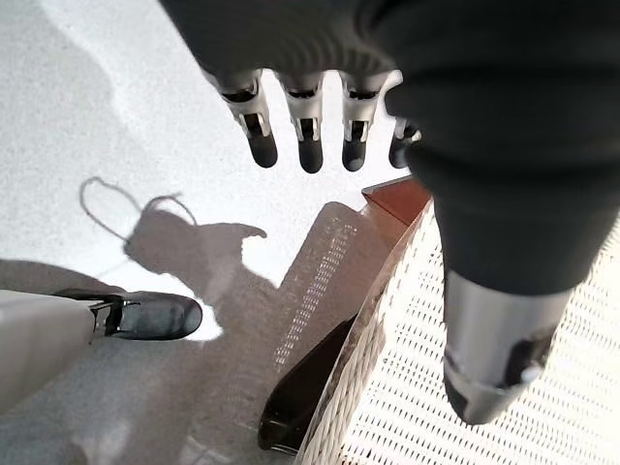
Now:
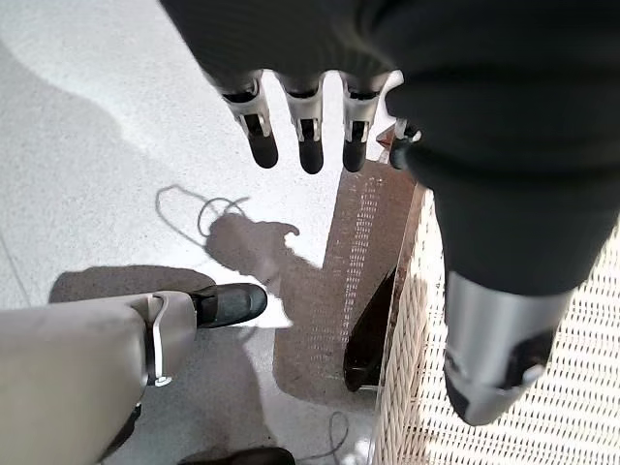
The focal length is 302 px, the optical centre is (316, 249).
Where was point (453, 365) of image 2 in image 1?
on the gripper
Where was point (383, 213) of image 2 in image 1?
[348, 262]
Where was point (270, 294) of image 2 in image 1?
[206, 316]
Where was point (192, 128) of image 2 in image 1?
[183, 121]
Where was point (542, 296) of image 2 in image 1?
on the gripper
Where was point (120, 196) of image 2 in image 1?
[77, 162]
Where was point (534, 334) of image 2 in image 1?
on the gripper
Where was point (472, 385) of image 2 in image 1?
on the gripper
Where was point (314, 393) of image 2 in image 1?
[219, 441]
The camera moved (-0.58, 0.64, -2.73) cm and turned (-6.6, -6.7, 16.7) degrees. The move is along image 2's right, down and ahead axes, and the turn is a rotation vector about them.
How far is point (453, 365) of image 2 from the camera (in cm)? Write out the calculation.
Same point in image 1: it moves with the camera, so can't triangulate
Depth by eye: about 8.4 cm
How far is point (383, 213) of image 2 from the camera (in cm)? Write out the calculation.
Same point in image 1: (348, 262)
Lens distortion: small
With the camera's turn undone = (348, 262) rotated by (6.6, 6.7, -16.7) degrees = (381, 212)
Disparity in x = 381 - 383 = -2 px, too small to triangulate
Depth by eye: about 60.7 cm
